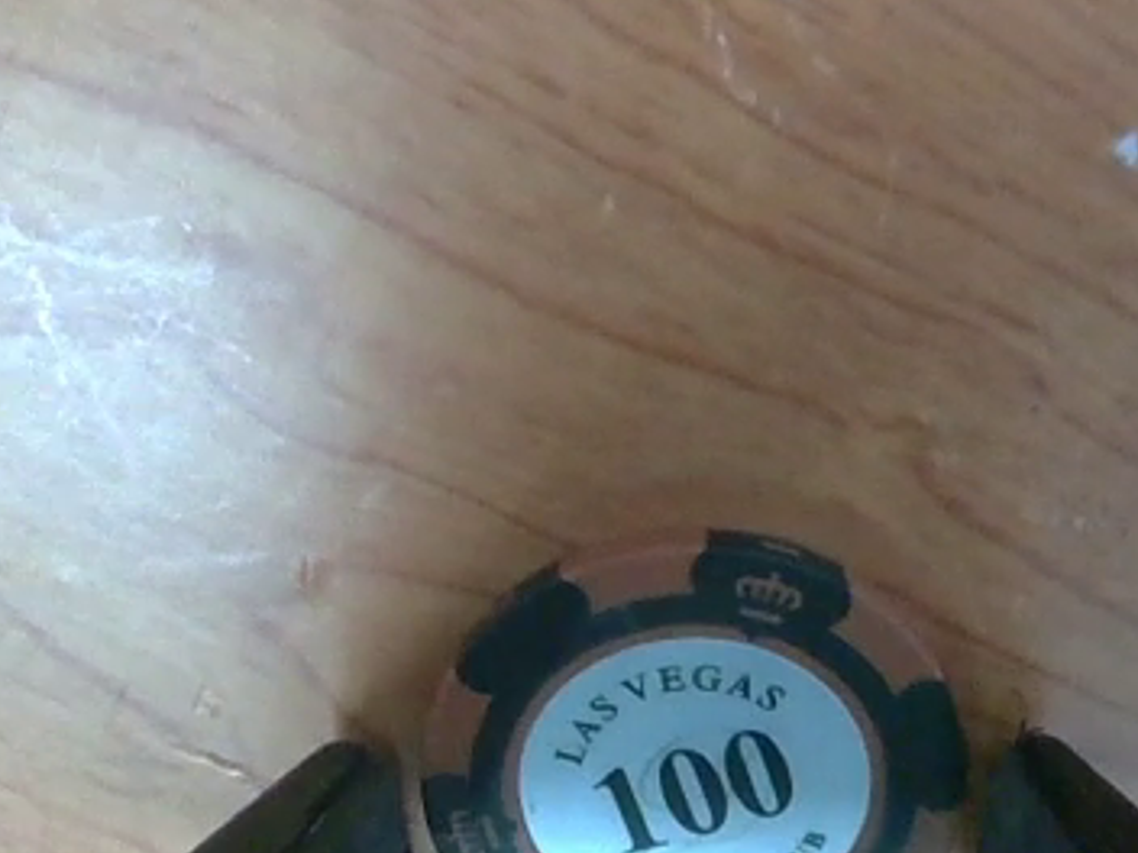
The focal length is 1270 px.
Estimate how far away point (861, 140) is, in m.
0.079
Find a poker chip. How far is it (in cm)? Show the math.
Pixel: (696, 754)
Edges: (424, 806), (959, 729)
Size in pixels = √((959 - 424)² + (806 - 729)²) = 541 px
Actual size ≈ 3.9 cm
Depth = focal length × actual size / size in pixels = 1270 × 3.9 / 541 = 9.2 cm
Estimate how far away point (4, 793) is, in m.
0.096
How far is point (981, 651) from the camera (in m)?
0.092
